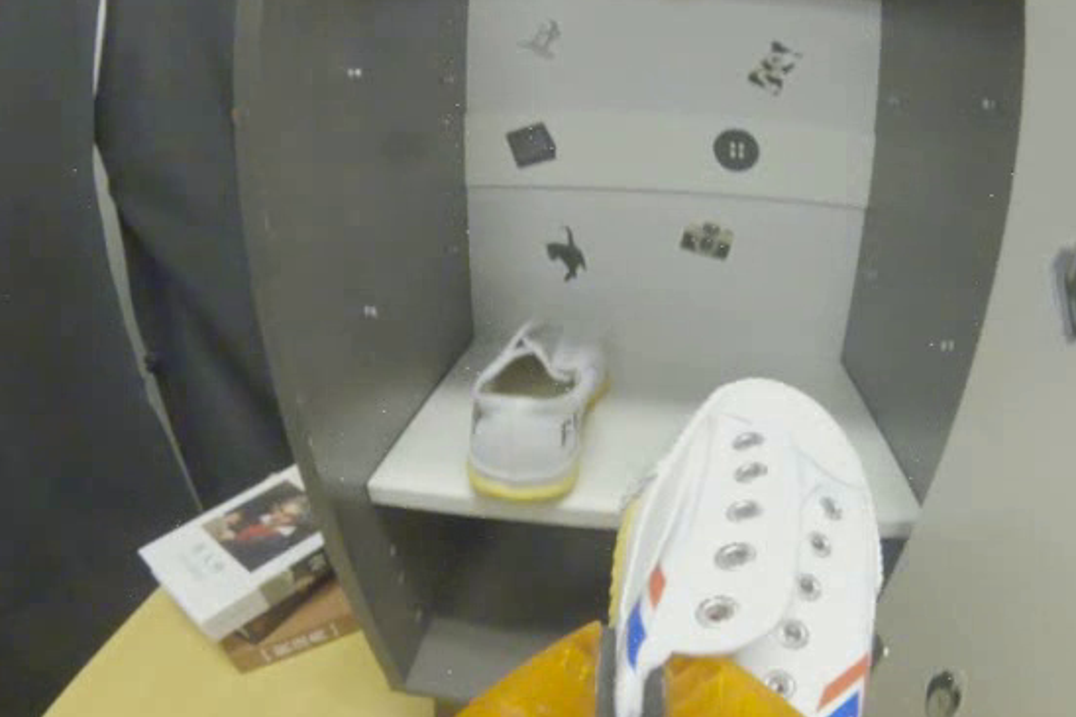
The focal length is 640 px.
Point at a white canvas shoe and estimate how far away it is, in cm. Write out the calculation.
Pixel: (538, 384)
Endpoints: (473, 395), (584, 429)
Span in pixels = √((584 − 473)² + (429 − 395)²) = 116 px
Actual span ≈ 6.7 cm
Depth = focal length × actual span ÷ span in pixels = 640 × 6.7 ÷ 116 = 37.0 cm
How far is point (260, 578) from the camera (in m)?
0.55
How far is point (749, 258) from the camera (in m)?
0.53
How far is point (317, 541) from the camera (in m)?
0.61
